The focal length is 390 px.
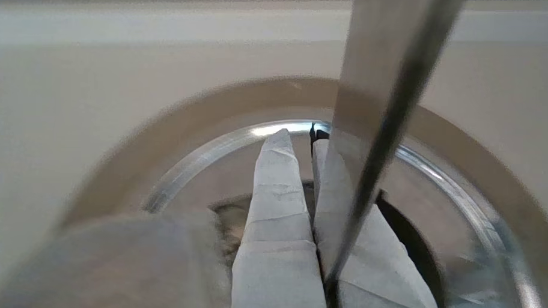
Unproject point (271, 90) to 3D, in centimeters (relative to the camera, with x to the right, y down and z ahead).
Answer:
(-0.2, -4.6, 28.2)

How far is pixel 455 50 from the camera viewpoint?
1.026ft

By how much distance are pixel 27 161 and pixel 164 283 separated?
0.447 ft

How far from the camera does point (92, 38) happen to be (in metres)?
0.300

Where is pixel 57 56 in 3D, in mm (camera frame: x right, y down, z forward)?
(-166, -75, 297)

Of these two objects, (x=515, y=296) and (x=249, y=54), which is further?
(x=249, y=54)

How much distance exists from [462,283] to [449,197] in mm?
54

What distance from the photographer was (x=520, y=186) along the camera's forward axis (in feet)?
0.838

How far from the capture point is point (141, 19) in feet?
0.957

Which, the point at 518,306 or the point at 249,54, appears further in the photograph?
the point at 249,54

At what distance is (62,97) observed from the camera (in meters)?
0.279

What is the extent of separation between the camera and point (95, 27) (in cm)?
29.5

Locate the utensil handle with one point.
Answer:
[399, 63]

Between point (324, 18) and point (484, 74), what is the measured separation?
5.25 inches

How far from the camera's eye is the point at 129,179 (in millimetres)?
245

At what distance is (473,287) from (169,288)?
17.5cm

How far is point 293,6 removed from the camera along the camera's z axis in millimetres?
295
